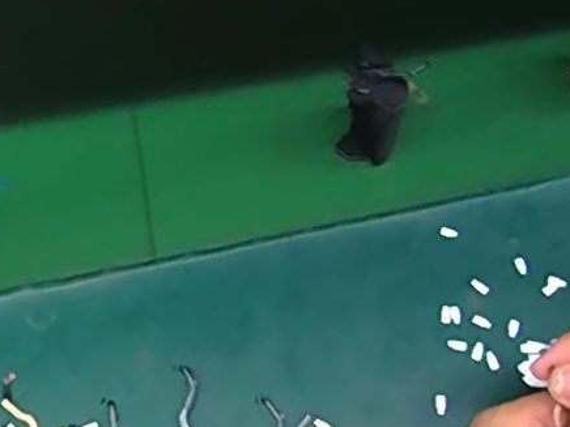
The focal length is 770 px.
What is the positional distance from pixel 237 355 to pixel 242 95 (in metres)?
0.21

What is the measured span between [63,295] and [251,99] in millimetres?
197

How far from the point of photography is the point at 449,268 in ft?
1.57

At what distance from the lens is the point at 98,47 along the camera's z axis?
724mm

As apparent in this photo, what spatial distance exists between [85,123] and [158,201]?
0.09 m

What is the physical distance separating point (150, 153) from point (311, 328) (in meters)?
0.17

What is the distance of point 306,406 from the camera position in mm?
443

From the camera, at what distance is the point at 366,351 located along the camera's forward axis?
45.7cm

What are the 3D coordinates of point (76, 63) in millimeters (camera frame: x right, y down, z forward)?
(-198, -143, 724)

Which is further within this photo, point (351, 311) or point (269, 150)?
point (269, 150)

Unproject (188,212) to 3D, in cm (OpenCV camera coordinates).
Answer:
(-6.4, -0.1, 51.2)

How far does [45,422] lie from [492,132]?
0.37 meters

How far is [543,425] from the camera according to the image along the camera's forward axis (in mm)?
370

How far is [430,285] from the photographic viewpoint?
47.5cm

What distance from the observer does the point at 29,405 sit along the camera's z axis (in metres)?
0.45

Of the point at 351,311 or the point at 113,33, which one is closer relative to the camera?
the point at 351,311

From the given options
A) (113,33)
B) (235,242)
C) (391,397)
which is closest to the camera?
(391,397)

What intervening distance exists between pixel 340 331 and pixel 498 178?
20.6 centimetres

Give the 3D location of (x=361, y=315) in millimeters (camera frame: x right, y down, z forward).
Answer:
(46, 61, 465)

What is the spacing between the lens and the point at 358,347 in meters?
0.46

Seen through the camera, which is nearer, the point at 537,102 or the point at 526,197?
the point at 526,197

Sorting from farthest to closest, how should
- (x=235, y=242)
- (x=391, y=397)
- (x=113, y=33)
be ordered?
1. (x=113, y=33)
2. (x=235, y=242)
3. (x=391, y=397)

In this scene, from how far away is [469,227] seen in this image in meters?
0.49
